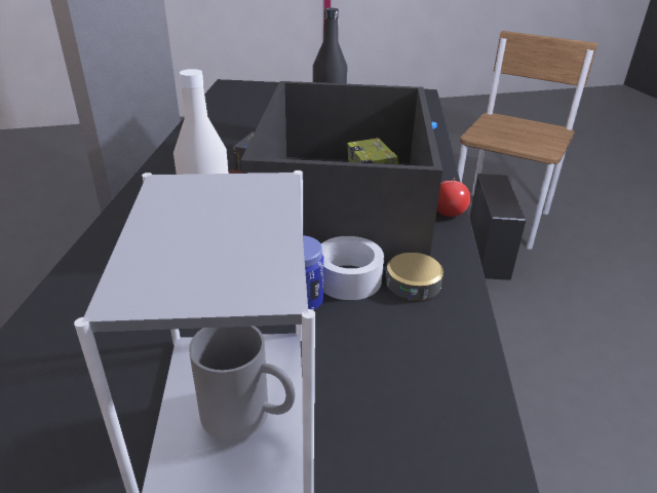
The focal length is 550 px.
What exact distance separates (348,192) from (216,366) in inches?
13.46

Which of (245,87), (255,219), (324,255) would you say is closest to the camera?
(255,219)

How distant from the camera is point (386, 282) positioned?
2.770ft

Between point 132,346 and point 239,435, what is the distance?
0.729 ft

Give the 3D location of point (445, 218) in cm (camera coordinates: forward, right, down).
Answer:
(102.6, 21.8, -5.3)

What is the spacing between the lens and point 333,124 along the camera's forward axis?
3.888ft

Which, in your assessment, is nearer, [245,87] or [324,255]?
[324,255]

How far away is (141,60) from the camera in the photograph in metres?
2.010

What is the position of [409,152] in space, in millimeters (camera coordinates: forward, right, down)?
(1207, 178, -207)

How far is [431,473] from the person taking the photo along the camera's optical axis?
0.579 meters

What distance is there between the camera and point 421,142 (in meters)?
1.006

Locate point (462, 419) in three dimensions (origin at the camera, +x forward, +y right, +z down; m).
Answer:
(0.639, 0.156, 0.202)

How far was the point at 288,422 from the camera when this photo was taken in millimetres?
618

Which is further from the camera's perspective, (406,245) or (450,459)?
(406,245)

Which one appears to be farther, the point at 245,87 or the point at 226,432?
the point at 245,87

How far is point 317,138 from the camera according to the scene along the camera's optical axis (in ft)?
3.952

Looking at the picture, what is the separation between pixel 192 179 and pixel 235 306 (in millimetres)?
225

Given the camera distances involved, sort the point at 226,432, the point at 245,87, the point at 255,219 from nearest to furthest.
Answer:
the point at 255,219
the point at 226,432
the point at 245,87

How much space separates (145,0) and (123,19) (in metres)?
0.211

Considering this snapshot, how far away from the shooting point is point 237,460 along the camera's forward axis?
576mm

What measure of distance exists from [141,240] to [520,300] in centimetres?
200.6

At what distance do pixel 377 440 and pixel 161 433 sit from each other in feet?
0.781

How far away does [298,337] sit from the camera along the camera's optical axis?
734mm
